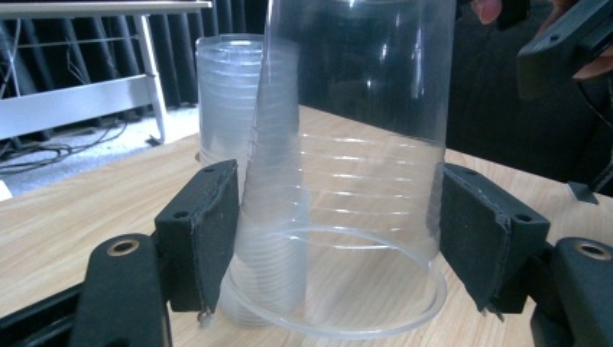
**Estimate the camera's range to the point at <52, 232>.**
30.3 centimetres

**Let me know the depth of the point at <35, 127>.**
133.6 centimetres

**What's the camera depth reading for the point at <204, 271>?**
7.2 centimetres

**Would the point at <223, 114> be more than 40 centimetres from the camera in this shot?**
nope

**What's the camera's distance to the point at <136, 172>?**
40.1 centimetres

